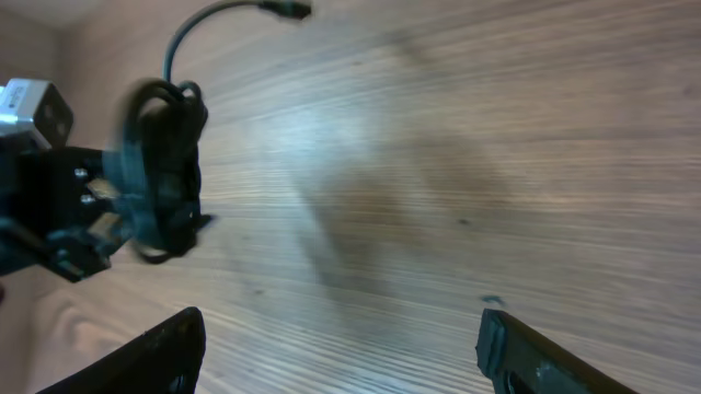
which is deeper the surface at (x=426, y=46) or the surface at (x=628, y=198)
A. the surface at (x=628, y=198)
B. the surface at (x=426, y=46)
B
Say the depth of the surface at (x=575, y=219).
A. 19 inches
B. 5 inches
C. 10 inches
C
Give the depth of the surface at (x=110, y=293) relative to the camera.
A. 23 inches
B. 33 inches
A
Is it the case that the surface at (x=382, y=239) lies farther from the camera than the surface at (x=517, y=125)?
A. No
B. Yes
B
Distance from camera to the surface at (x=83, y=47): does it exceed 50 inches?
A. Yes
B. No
B
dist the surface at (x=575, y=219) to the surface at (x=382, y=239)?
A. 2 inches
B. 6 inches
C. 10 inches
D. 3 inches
B
